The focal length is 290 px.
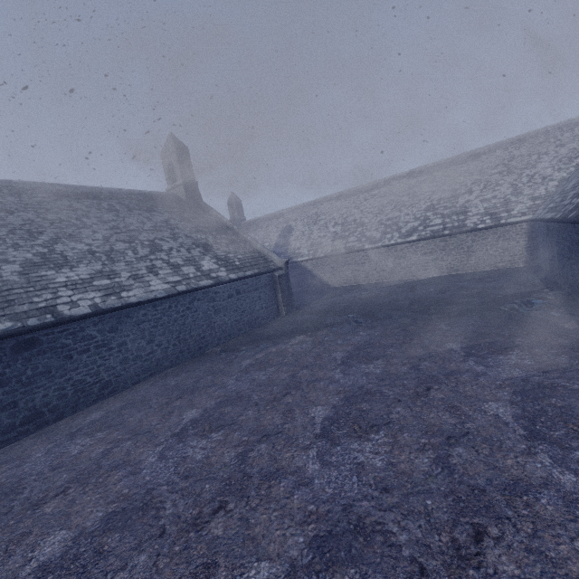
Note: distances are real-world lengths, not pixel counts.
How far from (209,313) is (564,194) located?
57.7 ft

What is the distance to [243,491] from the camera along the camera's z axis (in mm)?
4477

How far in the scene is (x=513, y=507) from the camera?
11.3 ft

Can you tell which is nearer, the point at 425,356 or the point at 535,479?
the point at 535,479

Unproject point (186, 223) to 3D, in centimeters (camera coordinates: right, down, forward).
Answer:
(-599, -383, 1689)

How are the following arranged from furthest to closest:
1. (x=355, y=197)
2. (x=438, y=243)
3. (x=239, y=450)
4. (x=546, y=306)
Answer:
(x=355, y=197)
(x=438, y=243)
(x=546, y=306)
(x=239, y=450)

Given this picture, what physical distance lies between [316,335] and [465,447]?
7.79 m

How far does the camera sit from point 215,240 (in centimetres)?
1688

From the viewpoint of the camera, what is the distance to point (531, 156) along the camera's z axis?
66.7 feet

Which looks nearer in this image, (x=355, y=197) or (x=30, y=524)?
(x=30, y=524)

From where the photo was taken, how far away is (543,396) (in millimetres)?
5344

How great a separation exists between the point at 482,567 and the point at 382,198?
26944 millimetres

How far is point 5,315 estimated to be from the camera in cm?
796

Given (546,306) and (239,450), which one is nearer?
(239,450)

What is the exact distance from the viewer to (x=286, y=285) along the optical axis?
58.0ft

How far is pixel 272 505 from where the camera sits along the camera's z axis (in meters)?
4.12

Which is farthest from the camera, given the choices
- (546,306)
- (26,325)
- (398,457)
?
(546,306)

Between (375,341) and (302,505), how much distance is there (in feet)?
21.9

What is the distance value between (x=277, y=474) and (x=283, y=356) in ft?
18.2

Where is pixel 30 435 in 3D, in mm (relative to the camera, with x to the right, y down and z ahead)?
(-7058, 3978, 7883)

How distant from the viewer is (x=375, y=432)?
524cm

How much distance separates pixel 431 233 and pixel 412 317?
11.6 m

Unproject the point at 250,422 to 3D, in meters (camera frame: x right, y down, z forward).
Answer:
(-0.87, 2.94, 6.42)
